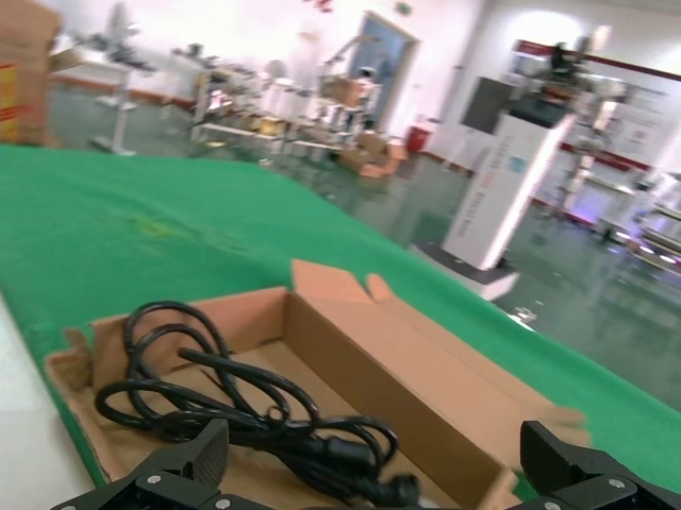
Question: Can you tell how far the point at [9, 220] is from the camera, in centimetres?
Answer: 44.3 centimetres.

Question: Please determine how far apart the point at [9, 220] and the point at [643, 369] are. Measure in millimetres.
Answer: 2998 millimetres.

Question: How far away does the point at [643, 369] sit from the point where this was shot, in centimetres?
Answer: 243.1 centimetres.

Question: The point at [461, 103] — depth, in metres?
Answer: 6.175 metres.

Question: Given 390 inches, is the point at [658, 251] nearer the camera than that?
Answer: Yes.

